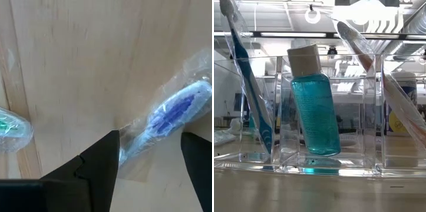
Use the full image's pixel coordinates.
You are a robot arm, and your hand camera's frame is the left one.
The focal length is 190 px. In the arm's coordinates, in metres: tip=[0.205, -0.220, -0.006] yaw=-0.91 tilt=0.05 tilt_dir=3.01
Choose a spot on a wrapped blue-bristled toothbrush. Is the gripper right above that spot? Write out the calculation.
Wrapped blue-bristled toothbrush: pixel (174, 112)
Going straight down, the gripper lands at: (151, 140)
Offset right in the image ≈ 0.009 m
Offset up in the image ≈ 0.022 m
Image right, in the arm's axes = (cos(yaw), sin(yaw)) = (cos(-0.91), sin(-0.91)) = (0.614, -0.790)
Image up, in the arm's axes = (-sin(yaw), cos(yaw)) = (0.790, 0.614)
Move = offset right × image right + offset up × image up = 0.009 × (0.614, -0.790) + 0.022 × (0.790, 0.614) = (0.023, 0.006) m
Goal = tip + move = (0.205, -0.220) + (0.023, 0.006) = (0.228, -0.214) m
Length of the move = √(0.023² + 0.006²) = 0.024 m
Lined up (within 0.02 m)? 0.024 ≥ 0.02, so no
